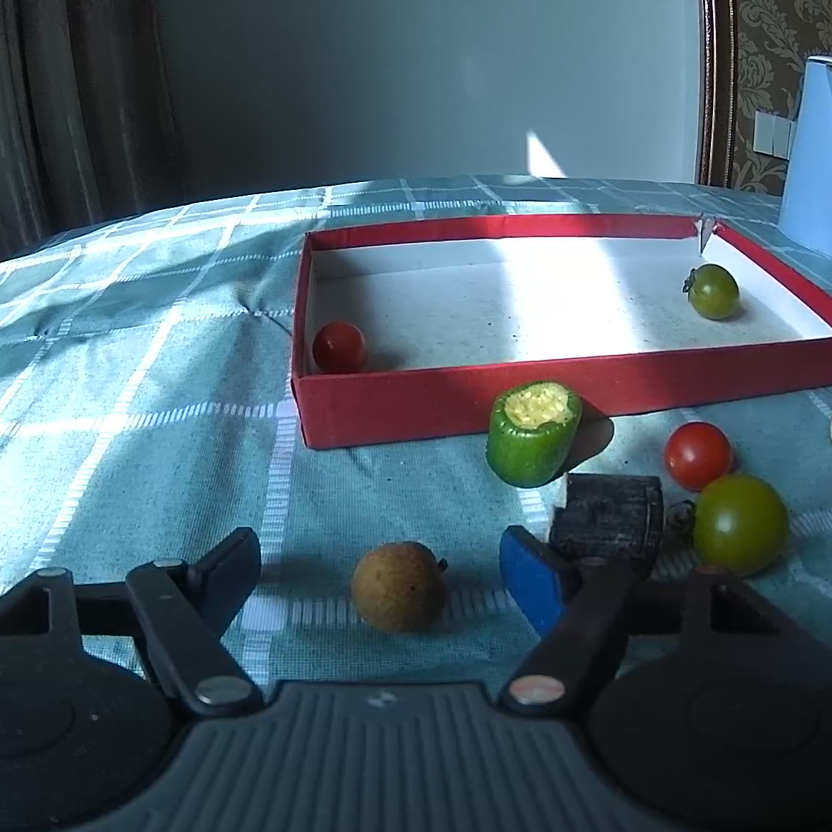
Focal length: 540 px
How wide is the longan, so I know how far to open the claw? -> Roughly 1.0 inches
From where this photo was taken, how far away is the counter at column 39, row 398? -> Roughly 10.3 inches
